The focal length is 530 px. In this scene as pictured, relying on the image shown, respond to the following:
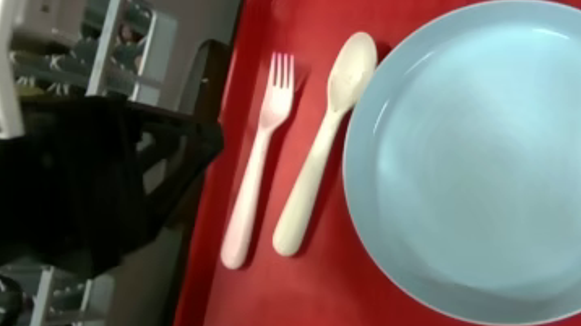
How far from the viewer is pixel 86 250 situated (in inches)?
8.07

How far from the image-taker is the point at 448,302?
290 mm

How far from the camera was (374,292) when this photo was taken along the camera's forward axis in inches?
12.94

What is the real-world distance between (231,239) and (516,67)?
0.225 metres

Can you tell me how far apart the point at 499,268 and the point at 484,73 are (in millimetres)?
115

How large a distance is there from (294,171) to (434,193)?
0.343 ft

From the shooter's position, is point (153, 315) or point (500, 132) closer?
point (500, 132)

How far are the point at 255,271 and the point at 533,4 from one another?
250 mm

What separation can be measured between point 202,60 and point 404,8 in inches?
6.22

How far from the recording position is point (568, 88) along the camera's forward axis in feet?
0.917

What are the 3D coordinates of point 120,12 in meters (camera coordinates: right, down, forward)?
(-0.107, -0.096, 0.348)

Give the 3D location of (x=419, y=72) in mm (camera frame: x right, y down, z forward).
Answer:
(81, -57, 325)

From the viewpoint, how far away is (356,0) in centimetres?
36.8

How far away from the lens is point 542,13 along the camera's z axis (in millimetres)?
284

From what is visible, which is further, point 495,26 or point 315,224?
point 315,224

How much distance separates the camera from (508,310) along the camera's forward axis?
273 mm

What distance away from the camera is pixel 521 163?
287 millimetres

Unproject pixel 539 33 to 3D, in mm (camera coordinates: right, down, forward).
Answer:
(143, -75, 289)

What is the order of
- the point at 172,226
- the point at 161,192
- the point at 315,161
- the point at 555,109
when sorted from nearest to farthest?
the point at 161,192 → the point at 555,109 → the point at 315,161 → the point at 172,226

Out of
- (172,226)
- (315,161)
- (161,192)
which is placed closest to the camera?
(161,192)

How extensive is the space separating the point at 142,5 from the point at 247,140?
0.116 m

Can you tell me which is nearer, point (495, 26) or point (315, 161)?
point (495, 26)

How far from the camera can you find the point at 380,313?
325mm
